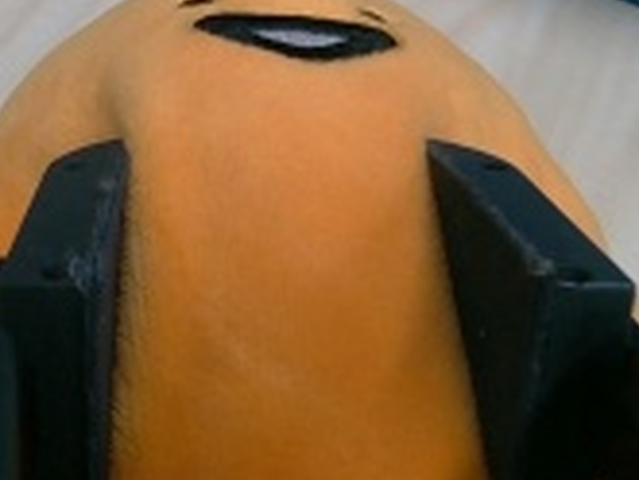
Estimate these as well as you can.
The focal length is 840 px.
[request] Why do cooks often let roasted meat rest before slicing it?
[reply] Resting helps the meat keep more of its juices when it is cut.
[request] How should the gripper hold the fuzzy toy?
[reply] Squeeze gently from both sides.
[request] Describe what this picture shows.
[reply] Two black gripper jaws sit on either side of a fuzzy orange plush toy with a black and white mouth, resting on a pale surface.
[request] The plush toy at (292, 323) is how far from the camera?
[reply] About 87 millimeters.
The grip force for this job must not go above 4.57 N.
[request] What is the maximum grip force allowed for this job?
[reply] The grip force must stay at or below 4.57 N.
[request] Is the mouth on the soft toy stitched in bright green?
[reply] No, the mouth is black with a pale patch in the middle.
[request] I'd like the distance from the camera to point (571, 423).
[reply] About 82 millimeters from the camera.
